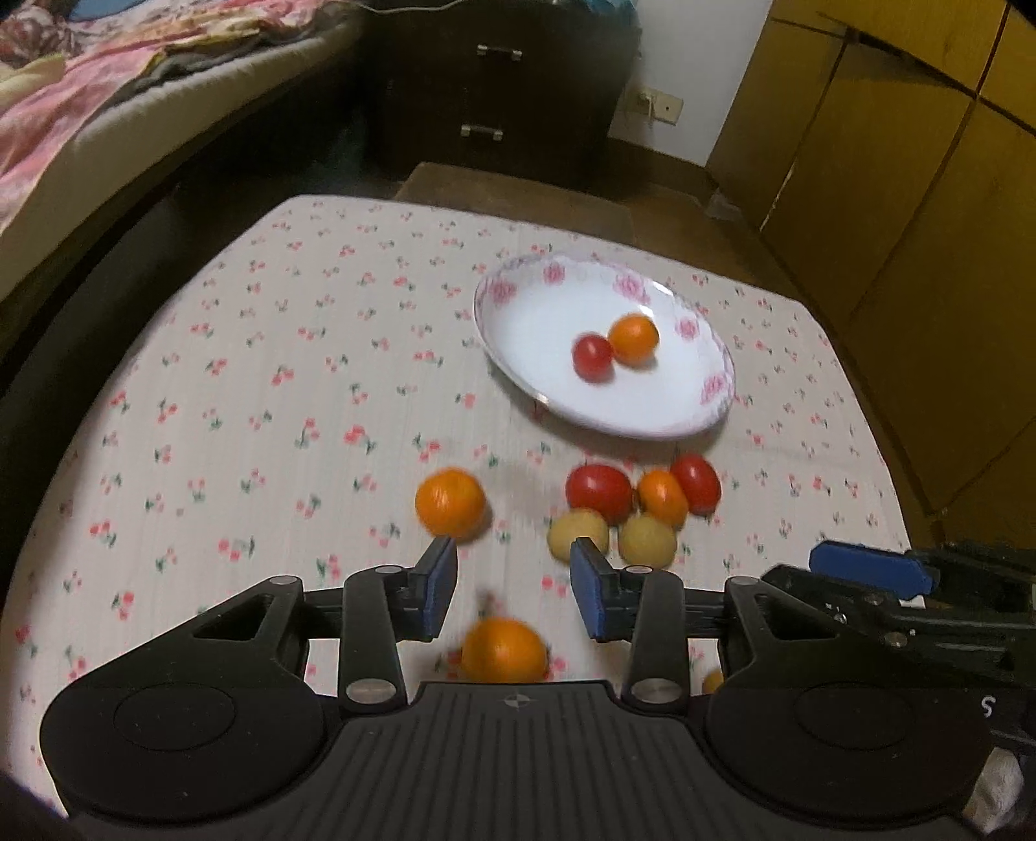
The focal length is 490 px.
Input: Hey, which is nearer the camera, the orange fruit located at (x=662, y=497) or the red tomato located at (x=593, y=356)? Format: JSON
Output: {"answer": "orange fruit"}
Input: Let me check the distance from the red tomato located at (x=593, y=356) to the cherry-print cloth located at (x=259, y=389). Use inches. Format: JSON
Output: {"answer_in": 8.3}
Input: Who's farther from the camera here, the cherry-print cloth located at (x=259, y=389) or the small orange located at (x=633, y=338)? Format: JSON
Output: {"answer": "small orange"}
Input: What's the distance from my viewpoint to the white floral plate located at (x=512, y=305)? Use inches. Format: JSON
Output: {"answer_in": 13.5}
